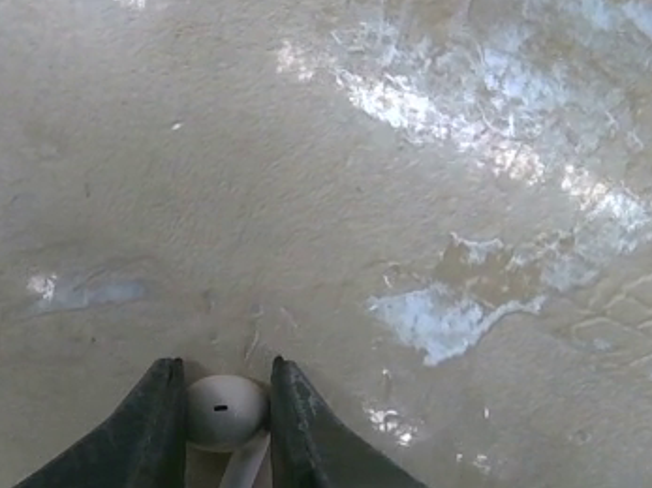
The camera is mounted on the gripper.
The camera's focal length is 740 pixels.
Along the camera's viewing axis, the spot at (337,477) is 8.6 cm out.
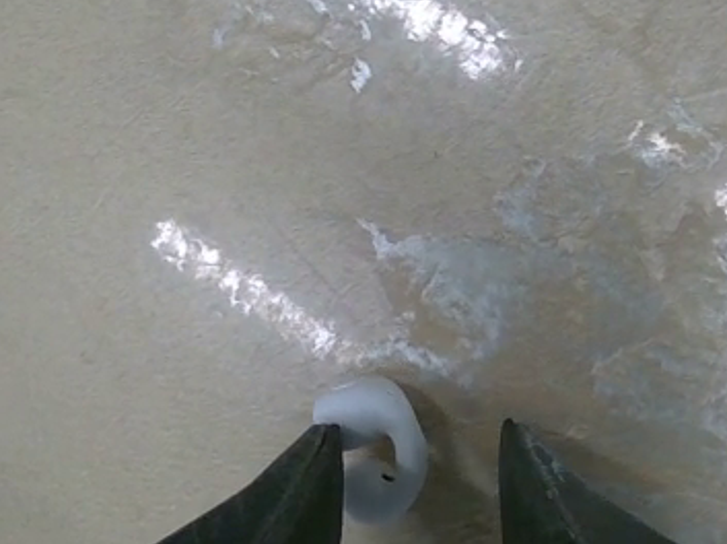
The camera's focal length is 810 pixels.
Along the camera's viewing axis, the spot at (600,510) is 9.5 cm out.
